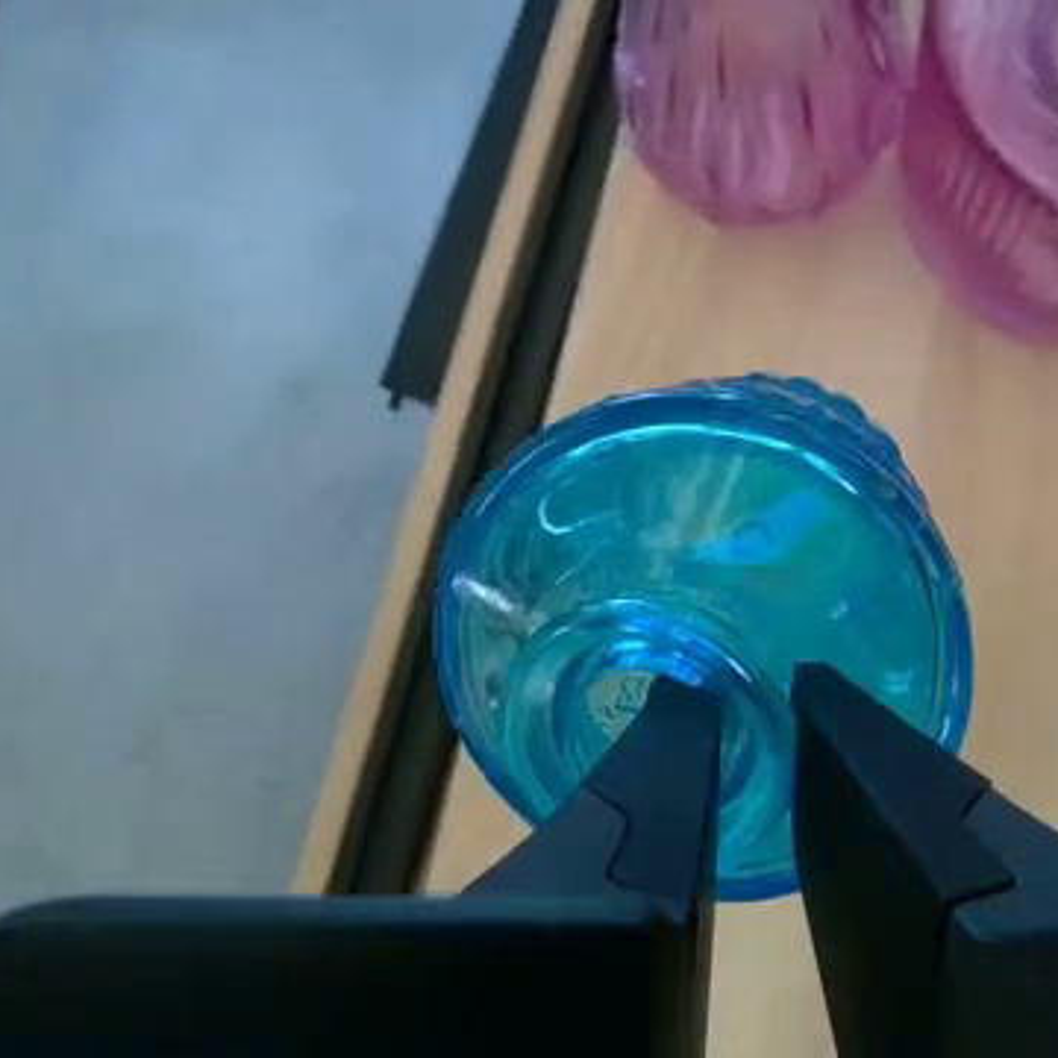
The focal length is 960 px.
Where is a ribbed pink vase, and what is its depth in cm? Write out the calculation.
Pixel: (756, 77)
Opposite edges: (624, 111), (900, 111)
Span in pixels = 900 - 624 = 276 px
Actual span ~ 5.4 cm
Distance = focal length * actual span / span in pixels = 960 * 5.4 / 276 = 18.8 cm
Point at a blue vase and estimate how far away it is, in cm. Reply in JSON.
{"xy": [697, 542], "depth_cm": 11.4}
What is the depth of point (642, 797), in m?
0.07
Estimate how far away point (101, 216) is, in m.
1.24
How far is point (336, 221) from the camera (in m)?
1.19
